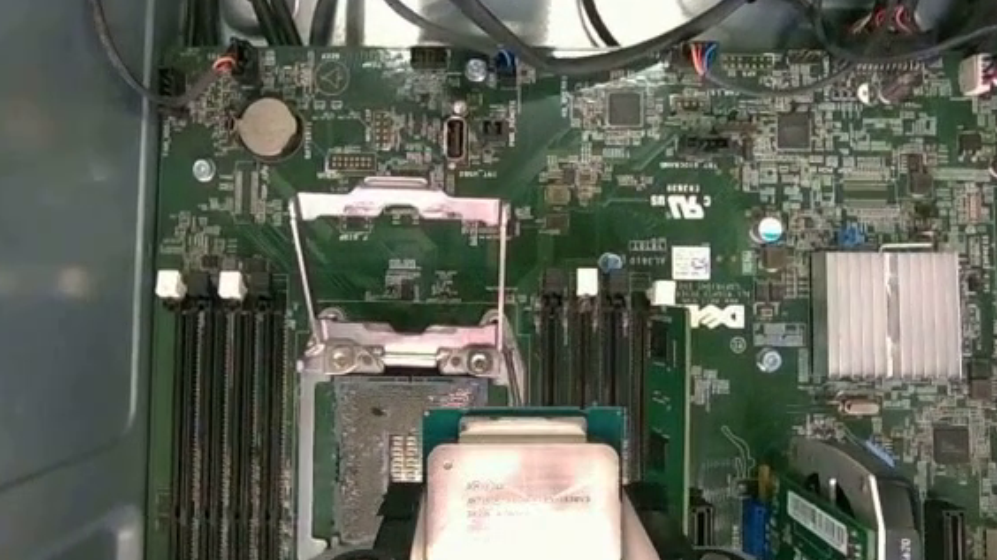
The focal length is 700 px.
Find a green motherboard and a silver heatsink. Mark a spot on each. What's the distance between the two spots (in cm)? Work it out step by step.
Green motherboard: at (669, 189), depth ≈ 24.0 cm
Silver heatsink: at (884, 304), depth ≈ 22.4 cm
Offset in the image plane ≈ 7.6 cm
Depth offset = 24.0 − 22.4 = 1.6 cm
Distance = √(offset in the image plane² + depth offset²) = √(7.6² + 1.6²) = 7.8 cm
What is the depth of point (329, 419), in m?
0.235
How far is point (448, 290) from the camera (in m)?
0.240
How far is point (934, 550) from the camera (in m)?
0.228
